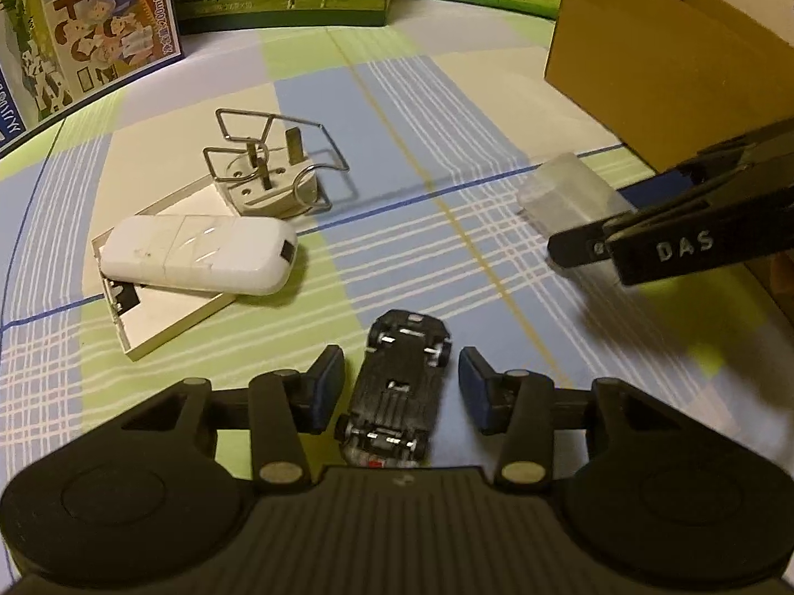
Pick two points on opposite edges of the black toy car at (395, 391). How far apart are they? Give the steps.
Physical size ≈ 3.0 cm
Edge pixels: (356, 381), (439, 403)
Size in the image = √((439 − 356)² + (403 − 381)²) = 86 px
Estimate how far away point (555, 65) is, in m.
0.32
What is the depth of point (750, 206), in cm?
9.0
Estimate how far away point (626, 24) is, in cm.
23.7
